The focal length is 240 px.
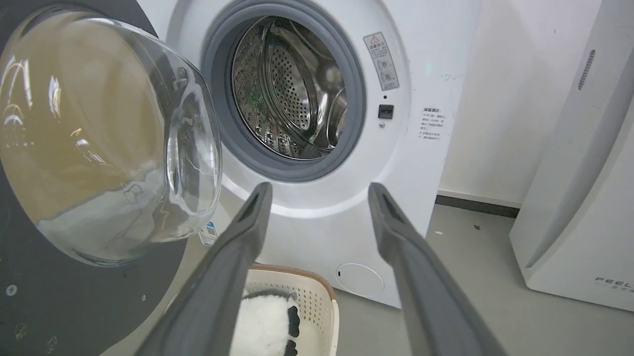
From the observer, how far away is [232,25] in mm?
411

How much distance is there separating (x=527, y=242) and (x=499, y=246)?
0.418 feet

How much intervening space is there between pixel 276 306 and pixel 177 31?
56.0 cm

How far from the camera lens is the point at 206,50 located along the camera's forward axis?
1.491 feet

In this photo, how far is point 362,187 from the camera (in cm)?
46.1

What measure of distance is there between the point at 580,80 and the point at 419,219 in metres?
0.474

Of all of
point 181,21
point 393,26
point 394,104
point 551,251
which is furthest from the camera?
point 551,251

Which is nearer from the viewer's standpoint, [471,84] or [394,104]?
[394,104]

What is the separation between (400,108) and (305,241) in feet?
1.166

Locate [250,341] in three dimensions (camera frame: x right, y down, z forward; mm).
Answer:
(-118, 301, 431)

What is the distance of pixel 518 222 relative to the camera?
2.295 ft

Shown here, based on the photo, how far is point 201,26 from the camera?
43.4 centimetres

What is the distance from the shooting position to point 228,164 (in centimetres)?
56.4

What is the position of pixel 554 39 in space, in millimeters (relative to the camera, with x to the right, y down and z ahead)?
(628, -358, 606)

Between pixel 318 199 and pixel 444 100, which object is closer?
pixel 444 100

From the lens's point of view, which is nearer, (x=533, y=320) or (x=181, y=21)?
(x=181, y=21)

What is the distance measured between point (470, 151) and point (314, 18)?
0.707m

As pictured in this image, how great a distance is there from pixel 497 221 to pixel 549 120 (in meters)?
0.365

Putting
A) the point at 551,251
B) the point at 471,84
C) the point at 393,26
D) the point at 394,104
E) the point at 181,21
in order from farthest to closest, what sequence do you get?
the point at 471,84 → the point at 551,251 → the point at 181,21 → the point at 394,104 → the point at 393,26

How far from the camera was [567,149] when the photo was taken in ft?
1.691

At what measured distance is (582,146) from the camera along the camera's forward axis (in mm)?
465

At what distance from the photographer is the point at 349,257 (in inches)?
21.26

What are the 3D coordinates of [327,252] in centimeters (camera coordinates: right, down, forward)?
(2.6, 17.7, 55.7)
